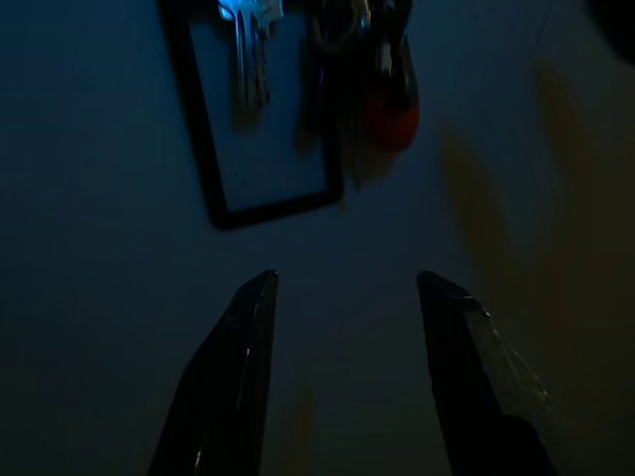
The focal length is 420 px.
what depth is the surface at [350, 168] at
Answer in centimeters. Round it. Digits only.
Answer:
20
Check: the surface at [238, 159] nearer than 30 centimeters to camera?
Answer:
Yes
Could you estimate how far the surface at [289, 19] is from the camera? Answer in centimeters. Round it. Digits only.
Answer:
17
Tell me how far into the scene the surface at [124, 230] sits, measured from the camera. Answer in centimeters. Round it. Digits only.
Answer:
17
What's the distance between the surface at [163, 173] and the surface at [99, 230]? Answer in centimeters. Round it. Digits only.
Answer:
3
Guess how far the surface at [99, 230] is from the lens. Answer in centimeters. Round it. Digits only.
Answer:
17
